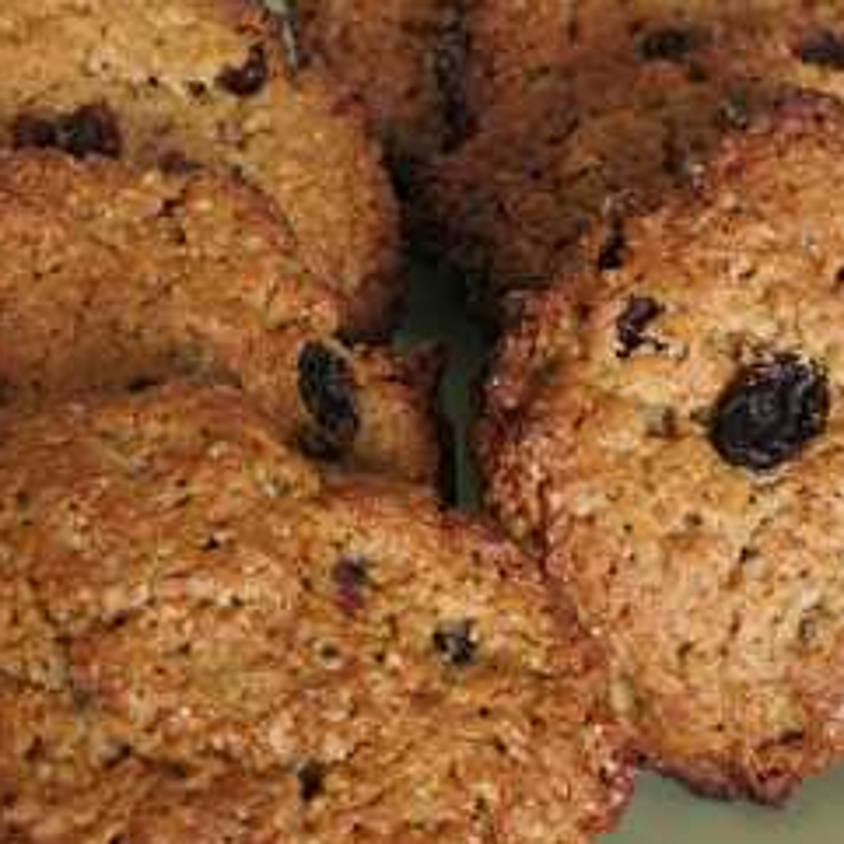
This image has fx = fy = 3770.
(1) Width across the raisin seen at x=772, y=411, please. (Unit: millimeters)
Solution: 9 millimeters
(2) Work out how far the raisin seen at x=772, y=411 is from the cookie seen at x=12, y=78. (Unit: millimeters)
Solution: 89 millimeters
